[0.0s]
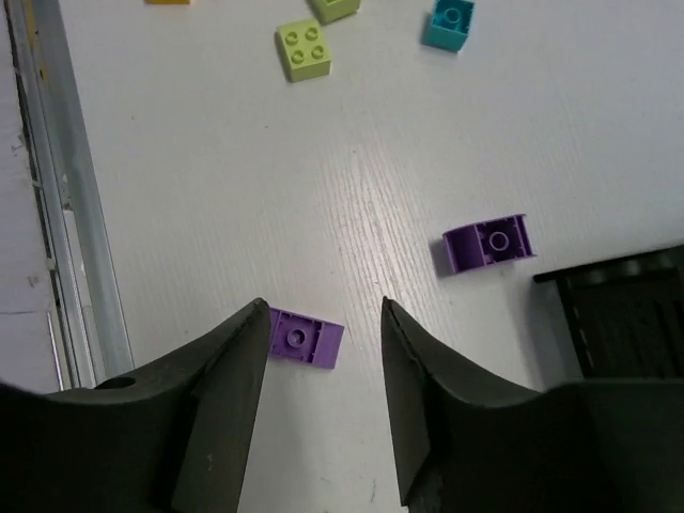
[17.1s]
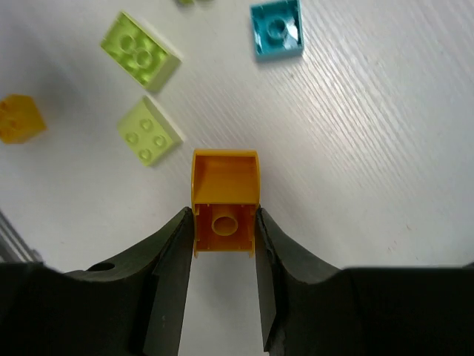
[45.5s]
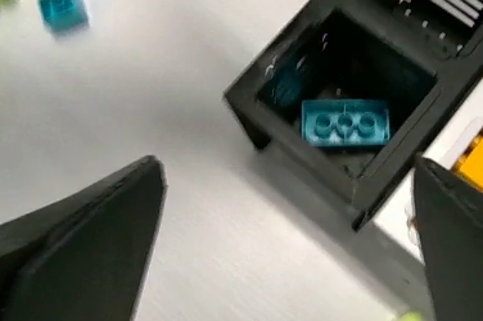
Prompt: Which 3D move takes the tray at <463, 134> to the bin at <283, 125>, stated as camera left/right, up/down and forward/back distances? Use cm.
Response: 9.9 cm left / 0.5 cm up / 0.6 cm forward

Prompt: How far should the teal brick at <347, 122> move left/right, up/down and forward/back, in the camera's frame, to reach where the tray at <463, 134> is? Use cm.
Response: 5.6 cm right / 0.5 cm down / 9.5 cm back

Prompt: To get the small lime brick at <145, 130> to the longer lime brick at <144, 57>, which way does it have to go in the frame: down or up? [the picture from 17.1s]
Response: up

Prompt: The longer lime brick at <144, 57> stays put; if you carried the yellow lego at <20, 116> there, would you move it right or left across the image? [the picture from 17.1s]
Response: right

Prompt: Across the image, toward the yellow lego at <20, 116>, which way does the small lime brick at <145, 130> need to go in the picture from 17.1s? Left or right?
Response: left

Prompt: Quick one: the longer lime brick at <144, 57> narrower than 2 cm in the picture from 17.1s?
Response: no

